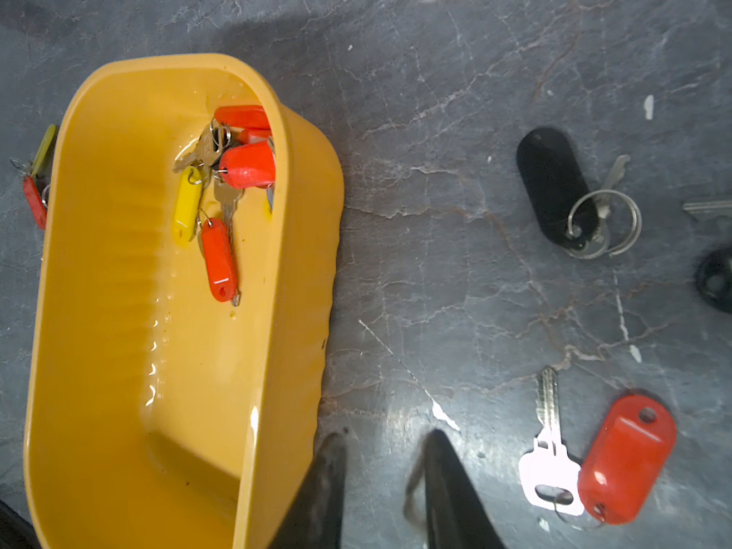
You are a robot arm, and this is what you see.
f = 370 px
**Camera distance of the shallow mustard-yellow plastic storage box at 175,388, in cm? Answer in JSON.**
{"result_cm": 25.2}

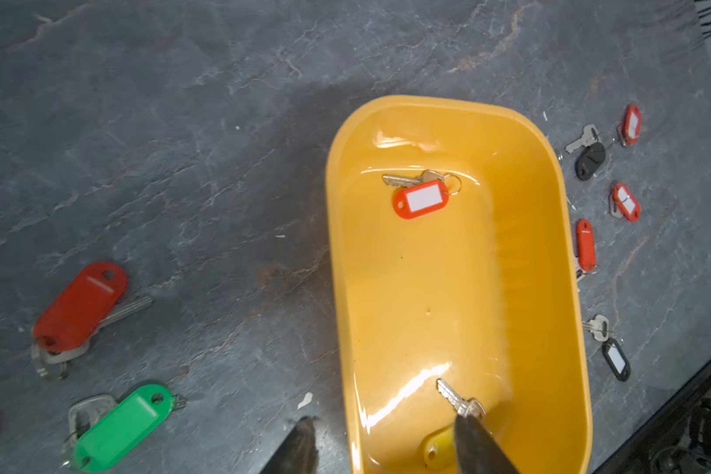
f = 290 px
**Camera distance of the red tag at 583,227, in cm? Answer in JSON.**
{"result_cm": 29.9}

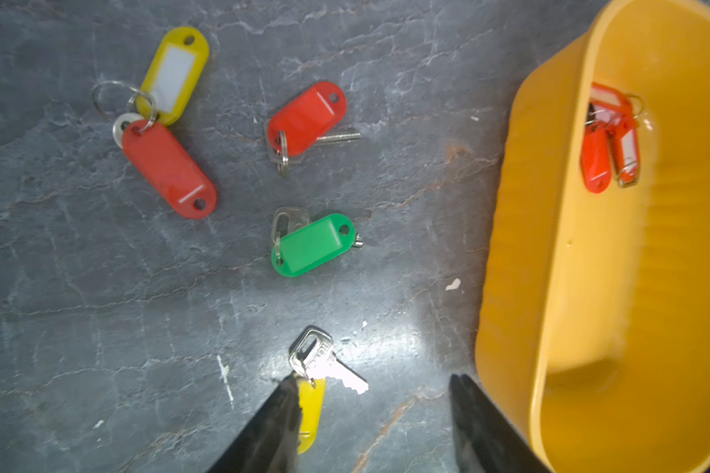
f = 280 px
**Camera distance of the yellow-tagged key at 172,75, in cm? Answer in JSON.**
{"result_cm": 13.6}

